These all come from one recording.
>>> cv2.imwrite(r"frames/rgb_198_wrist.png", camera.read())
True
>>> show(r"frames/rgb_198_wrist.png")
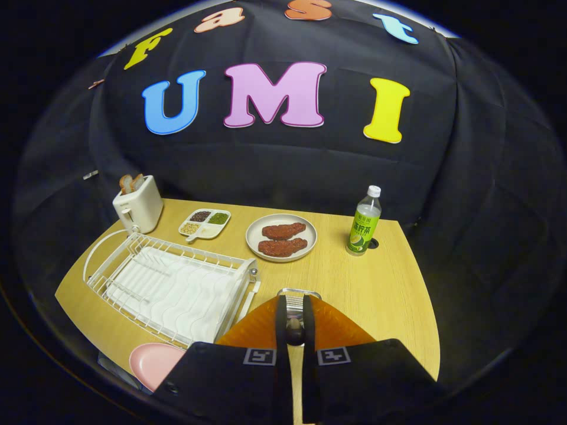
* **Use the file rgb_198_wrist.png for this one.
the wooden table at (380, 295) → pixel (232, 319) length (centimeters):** 31.8
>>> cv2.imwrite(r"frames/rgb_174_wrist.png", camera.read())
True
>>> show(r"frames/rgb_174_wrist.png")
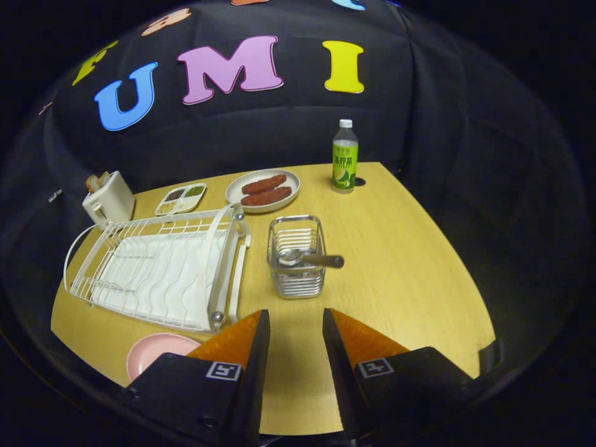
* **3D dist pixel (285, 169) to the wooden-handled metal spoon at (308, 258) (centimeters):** 50.3
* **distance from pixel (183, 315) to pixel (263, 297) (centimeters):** 13.3
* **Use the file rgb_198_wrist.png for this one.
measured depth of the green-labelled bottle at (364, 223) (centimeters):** 42.2
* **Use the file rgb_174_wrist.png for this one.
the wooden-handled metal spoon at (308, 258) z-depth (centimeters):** 21.9
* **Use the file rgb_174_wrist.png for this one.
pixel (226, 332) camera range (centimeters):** 10.0
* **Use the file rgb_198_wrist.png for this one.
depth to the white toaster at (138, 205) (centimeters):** 48.1
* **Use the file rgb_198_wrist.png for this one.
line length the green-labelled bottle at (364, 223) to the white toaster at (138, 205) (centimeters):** 64.9
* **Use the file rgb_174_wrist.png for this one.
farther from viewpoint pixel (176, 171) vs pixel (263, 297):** pixel (176, 171)
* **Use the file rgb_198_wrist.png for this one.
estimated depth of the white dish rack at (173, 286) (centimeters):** 36.1
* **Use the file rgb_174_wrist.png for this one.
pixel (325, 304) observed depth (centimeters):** 26.7
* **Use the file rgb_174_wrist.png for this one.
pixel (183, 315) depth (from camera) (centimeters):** 24.6
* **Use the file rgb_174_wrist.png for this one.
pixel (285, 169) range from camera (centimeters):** 65.1
